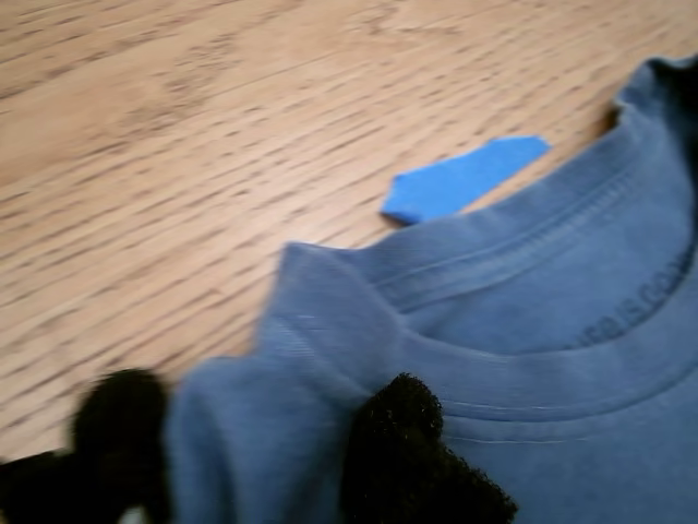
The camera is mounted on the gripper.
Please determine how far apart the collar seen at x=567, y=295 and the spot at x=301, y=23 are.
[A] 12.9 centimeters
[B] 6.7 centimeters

A

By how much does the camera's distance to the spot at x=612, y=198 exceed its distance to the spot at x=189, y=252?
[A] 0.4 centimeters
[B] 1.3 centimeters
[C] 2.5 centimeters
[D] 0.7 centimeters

C

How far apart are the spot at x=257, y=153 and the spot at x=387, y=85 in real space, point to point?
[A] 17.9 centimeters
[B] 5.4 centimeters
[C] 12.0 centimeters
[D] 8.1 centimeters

B

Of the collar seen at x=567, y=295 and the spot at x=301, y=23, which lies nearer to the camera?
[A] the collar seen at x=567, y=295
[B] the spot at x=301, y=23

A

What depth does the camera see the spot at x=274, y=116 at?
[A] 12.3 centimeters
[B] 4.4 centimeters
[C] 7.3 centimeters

A

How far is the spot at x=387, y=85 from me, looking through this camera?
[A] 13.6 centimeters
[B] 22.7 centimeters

A

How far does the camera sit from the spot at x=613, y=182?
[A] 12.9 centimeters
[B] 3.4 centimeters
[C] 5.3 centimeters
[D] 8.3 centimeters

A

